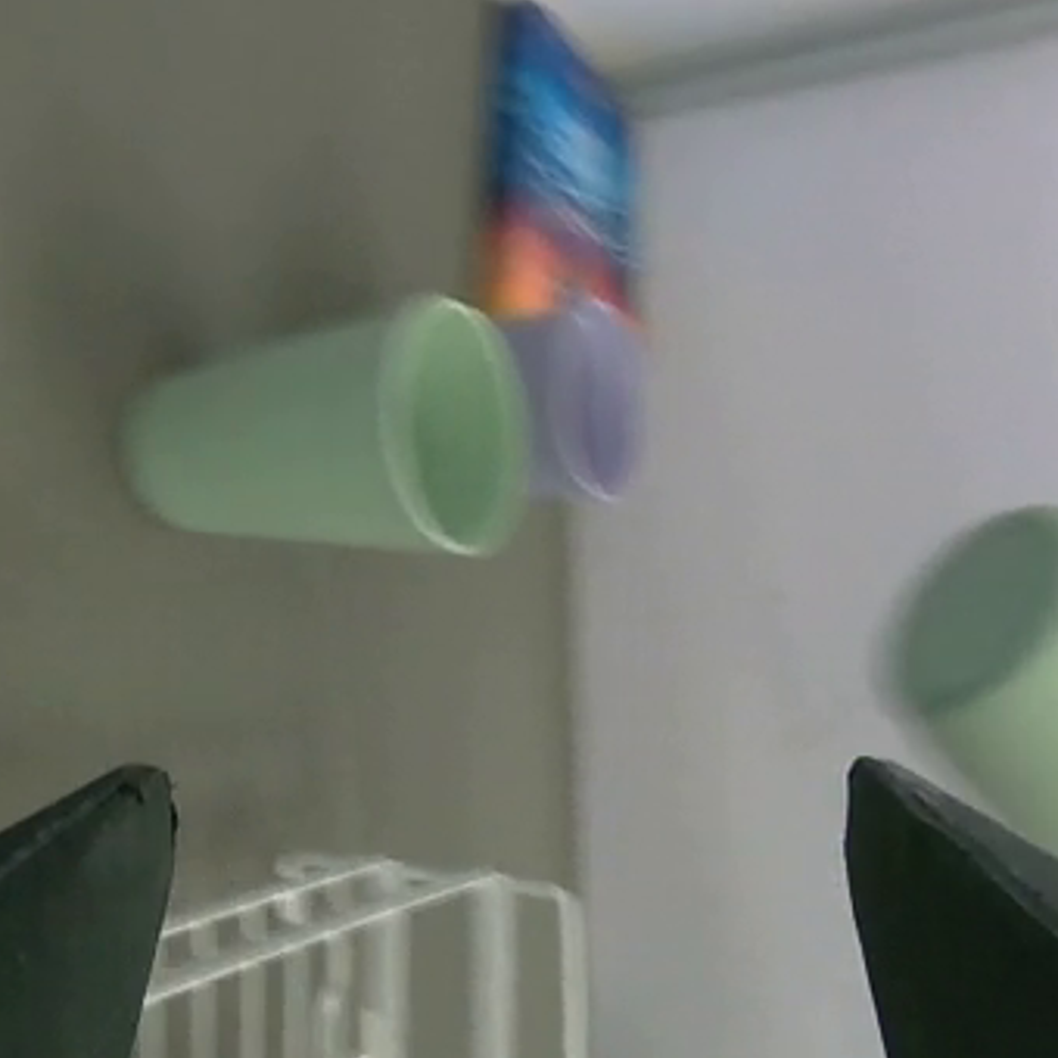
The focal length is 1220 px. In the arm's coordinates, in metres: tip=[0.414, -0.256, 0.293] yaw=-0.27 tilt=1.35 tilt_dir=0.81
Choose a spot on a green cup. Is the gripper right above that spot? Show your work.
Green cup: pixel (371, 430)
Where the gripper would land: left of the picture
Error right in the picture ≈ 0.182 m
Error up in the picture ≈ 0.123 m
Picture right, in the arm's axes = (cos(yaw), sin(yaw)) = (cos(-0.27), sin(-0.27)) = (0.964, -0.267)
Picture up, in the arm's axes = (-sin(yaw), cos(yaw)) = (0.267, 0.964)
Move = error right × picture right + error up × picture up = 0.182 × (0.964, -0.267) + 0.123 × (0.267, 0.964) = (0.208, 0.070) m
Target = tip + move = (0.414, -0.256) + (0.208, 0.070) = (0.622, -0.186) m
Length of the move = √(0.208² + 0.070²) = 0.219 m
Lined up (within 0.02 m)? 0.219 ≥ 0.02, so no
